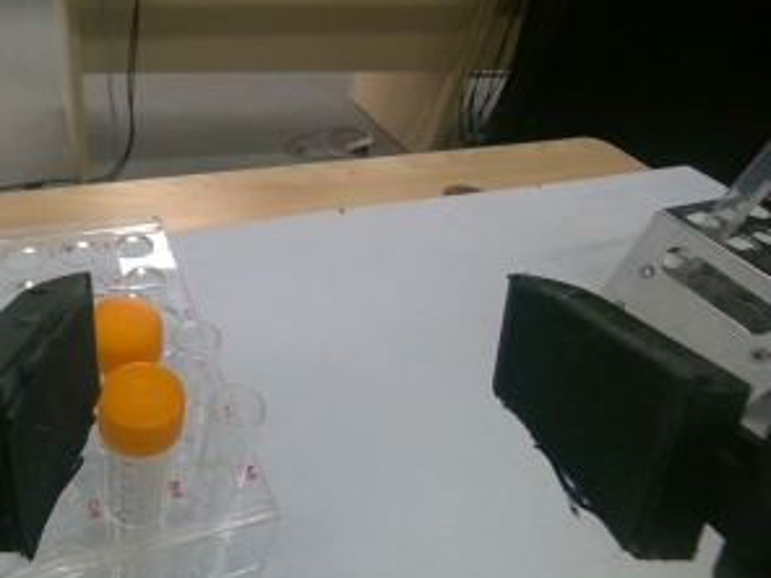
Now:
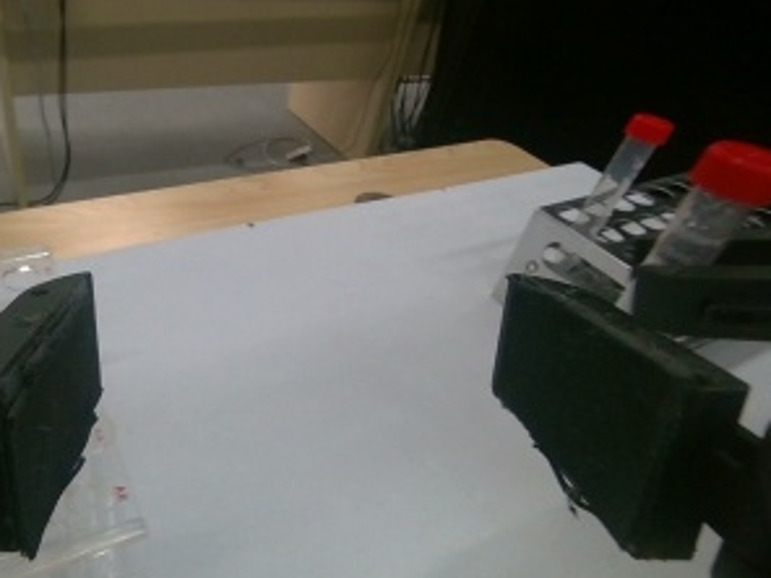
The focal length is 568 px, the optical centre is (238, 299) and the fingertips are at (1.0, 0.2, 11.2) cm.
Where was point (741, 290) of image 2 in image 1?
out of view
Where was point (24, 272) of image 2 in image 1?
[134, 242]
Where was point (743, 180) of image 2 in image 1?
out of view
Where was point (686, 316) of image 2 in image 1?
out of view
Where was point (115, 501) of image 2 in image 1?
[246, 480]
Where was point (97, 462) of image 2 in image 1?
[223, 439]
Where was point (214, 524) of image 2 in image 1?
[314, 512]
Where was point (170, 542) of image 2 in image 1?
[285, 526]
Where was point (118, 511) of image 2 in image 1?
[249, 491]
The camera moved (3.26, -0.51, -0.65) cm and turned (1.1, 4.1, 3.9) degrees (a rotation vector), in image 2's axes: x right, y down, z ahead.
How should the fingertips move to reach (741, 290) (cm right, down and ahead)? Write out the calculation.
In image 1: out of view, so can't triangulate
Depth by eye ~ 16.7 cm
Right of the camera ~ 15.0 cm
Down from the camera ~ -0.3 cm
From the fingertips = (right, down, depth) - fingertips = (15.0, -0.3, 16.7) - (1.0, 0.2, 11.2) = (14.0, -0.5, 5.5) cm
Would closing now pinch that exact spot? no
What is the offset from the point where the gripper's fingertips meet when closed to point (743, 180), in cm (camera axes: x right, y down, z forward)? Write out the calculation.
In image 1: out of view, so can't triangulate
Depth by eye ~ 15.9 cm
Right of the camera ~ 14.3 cm
Down from the camera ~ -3.4 cm
From the fingertips = (right, down, depth) - fingertips = (14.3, -3.4, 15.9) - (1.0, 0.2, 11.2) = (13.3, -3.6, 4.7) cm
Would closing now pinch that exact spot? no
